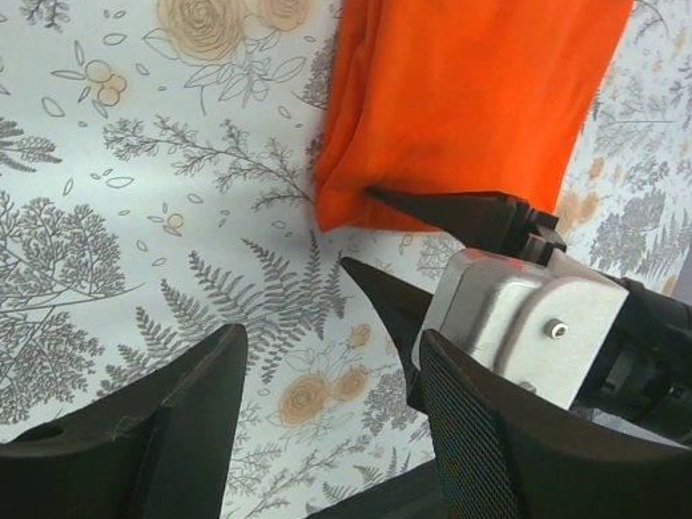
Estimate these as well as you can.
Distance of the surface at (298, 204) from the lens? 28.9 cm.
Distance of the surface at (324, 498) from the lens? 40.3 cm.
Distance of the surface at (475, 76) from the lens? 30.3 cm.
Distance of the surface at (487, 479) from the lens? 8.2 cm.
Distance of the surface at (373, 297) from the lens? 27.5 cm.
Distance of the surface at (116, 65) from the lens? 20.9 cm.
